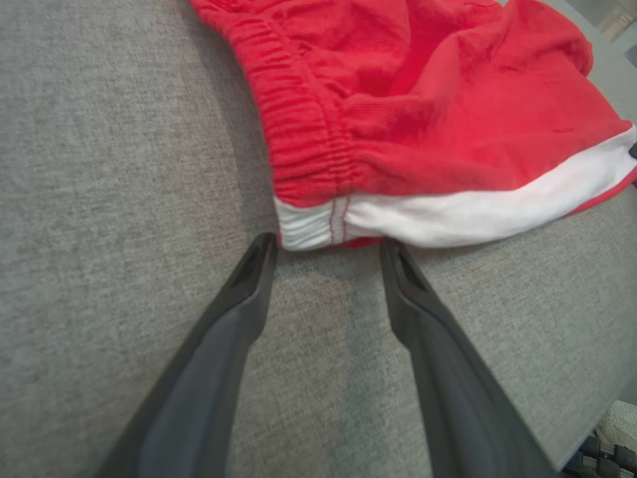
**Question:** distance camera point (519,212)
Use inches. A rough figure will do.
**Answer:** 5 in

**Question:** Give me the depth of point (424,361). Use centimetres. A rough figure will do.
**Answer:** 7 cm

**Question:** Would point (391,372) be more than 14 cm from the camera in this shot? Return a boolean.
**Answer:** false

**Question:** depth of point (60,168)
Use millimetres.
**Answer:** 85 mm

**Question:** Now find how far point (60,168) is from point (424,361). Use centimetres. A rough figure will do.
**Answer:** 10 cm

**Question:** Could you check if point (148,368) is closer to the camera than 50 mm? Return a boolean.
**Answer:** false

